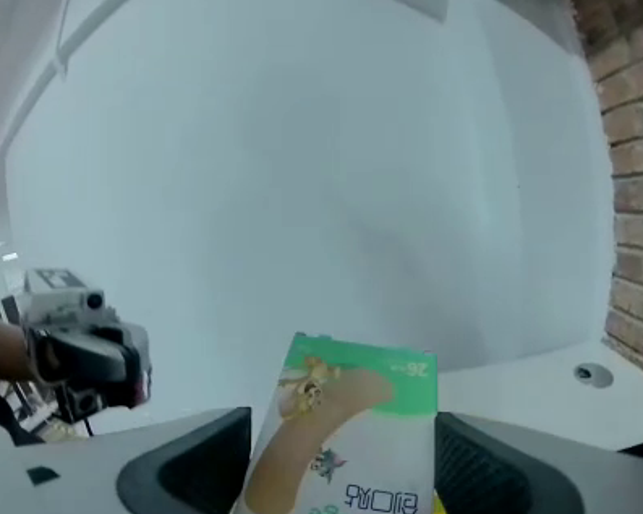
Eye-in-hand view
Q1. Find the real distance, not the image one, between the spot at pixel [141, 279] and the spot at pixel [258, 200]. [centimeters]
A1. 51.7 cm

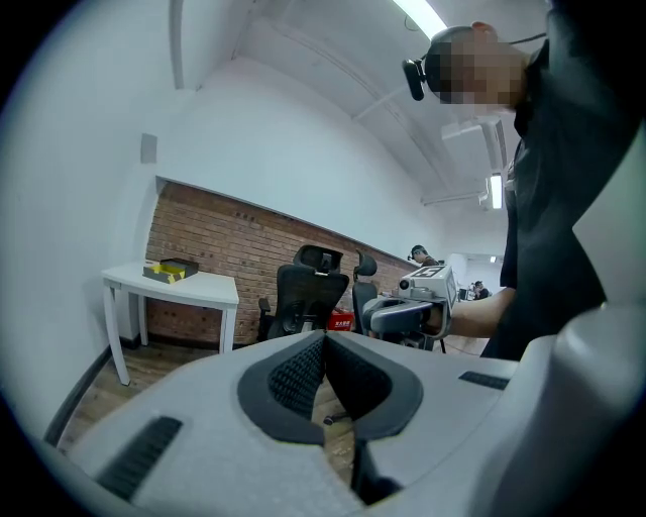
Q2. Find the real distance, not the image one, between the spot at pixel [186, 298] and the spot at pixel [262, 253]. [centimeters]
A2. 82.8 cm

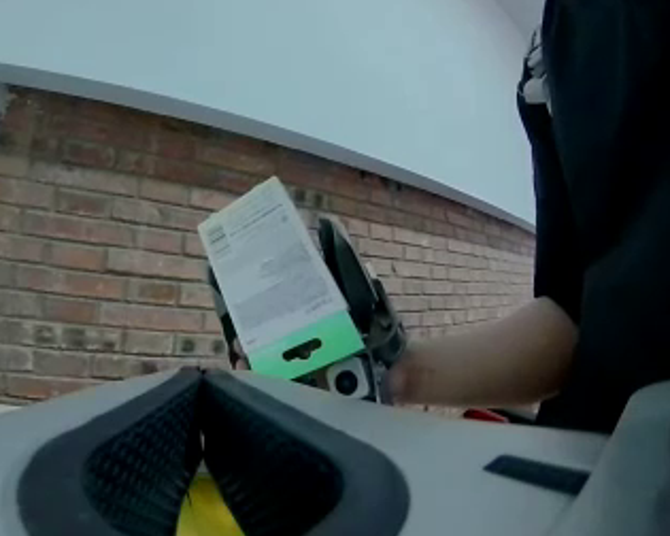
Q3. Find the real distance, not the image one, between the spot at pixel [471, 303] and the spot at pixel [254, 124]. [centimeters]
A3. 126.1 cm

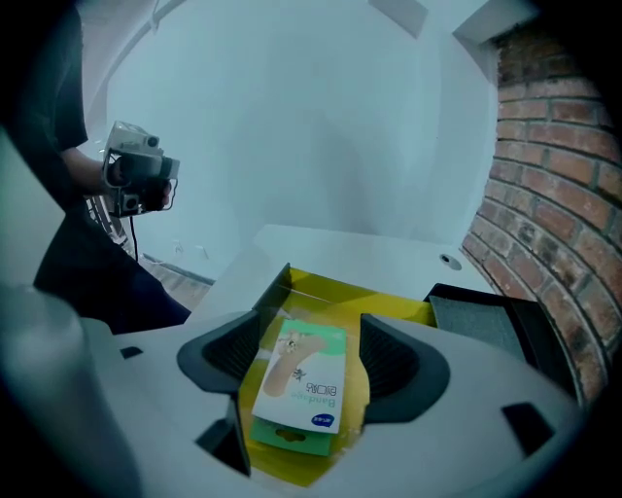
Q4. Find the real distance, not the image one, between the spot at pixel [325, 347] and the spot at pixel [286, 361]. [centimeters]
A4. 4.1 cm

